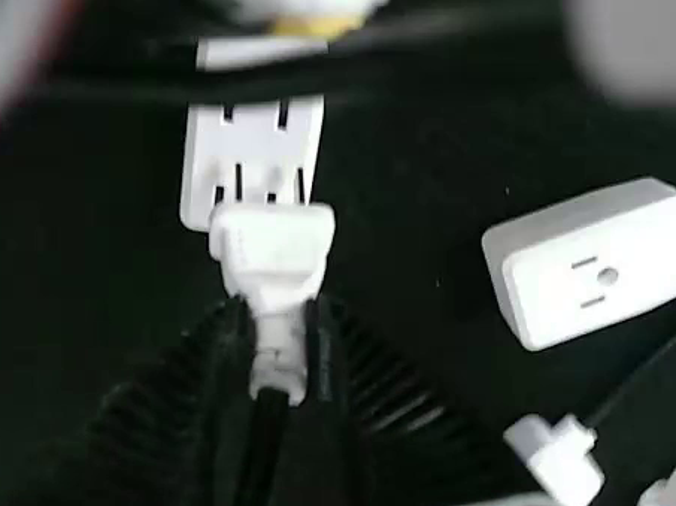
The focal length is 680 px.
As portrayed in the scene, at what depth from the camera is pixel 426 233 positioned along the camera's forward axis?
0.594ft

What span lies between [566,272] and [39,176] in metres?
0.132

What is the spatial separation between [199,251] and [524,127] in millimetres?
90

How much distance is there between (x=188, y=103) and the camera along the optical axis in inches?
6.11

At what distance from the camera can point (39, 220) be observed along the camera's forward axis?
0.574ft

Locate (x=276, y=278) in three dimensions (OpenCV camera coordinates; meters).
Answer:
(-0.012, 0.005, 0.128)

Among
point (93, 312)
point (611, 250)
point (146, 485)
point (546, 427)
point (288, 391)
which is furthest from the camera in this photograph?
point (546, 427)

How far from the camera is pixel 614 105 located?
0.165 metres

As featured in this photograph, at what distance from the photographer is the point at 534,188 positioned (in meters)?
0.176

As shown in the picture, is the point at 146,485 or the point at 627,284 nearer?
the point at 146,485

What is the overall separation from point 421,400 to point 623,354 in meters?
0.126

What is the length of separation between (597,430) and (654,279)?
70 mm

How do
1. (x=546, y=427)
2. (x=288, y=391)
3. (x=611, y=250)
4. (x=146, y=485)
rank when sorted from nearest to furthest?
(x=146, y=485) → (x=288, y=391) → (x=611, y=250) → (x=546, y=427)

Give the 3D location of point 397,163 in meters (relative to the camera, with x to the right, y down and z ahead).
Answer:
(0.015, -0.023, 0.171)

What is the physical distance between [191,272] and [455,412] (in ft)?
0.343

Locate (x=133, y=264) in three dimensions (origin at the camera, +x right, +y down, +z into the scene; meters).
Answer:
(-0.055, 0.003, 0.182)

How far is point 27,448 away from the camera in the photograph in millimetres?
212

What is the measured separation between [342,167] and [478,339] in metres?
0.068

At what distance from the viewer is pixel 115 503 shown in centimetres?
8.1

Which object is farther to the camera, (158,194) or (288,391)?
(158,194)

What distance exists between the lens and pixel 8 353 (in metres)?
0.195

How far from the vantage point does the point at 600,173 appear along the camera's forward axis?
0.174 m

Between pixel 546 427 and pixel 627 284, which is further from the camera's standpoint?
pixel 546 427
